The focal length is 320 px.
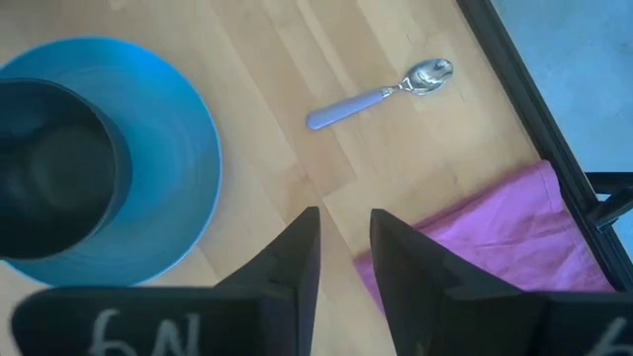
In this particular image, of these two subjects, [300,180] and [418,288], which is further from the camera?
[300,180]

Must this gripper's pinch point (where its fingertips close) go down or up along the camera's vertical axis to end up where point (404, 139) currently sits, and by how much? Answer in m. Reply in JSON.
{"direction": "up", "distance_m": 0.061}

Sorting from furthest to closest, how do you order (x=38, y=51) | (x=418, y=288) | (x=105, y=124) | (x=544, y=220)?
(x=544, y=220), (x=38, y=51), (x=105, y=124), (x=418, y=288)

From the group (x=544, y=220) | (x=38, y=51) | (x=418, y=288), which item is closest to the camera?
(x=418, y=288)

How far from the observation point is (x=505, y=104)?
14.39 inches

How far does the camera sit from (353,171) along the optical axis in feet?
1.173

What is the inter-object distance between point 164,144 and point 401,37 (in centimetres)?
28.4

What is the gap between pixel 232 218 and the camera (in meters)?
0.351

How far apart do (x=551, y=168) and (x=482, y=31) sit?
0.552 ft

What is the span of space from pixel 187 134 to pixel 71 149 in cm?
11.1

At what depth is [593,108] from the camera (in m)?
1.172

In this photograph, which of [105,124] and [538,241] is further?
[538,241]

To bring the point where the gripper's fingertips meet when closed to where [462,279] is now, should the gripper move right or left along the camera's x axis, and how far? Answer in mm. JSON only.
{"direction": "right", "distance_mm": 18}

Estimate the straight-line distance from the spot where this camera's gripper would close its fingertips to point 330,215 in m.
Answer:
0.249

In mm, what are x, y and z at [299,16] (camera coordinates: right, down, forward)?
(-18, -178, 352)

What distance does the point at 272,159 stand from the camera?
35.3 centimetres

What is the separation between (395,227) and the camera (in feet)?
0.299

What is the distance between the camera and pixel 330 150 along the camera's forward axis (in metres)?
0.356

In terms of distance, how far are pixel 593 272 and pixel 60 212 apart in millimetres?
576

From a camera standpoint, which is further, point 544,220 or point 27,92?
point 544,220

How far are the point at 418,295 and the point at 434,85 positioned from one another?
332 millimetres

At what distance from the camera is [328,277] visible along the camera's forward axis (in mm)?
357

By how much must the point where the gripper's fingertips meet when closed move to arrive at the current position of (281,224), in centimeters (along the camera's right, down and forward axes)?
(-4.8, 3.3, 24.5)

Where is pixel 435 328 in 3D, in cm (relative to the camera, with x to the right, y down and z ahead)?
(2.3, 2.9, 6.1)

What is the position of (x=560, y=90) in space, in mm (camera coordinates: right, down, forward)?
(897, -320, 1165)

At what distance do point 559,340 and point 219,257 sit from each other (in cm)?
34.8

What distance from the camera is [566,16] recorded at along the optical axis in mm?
1168
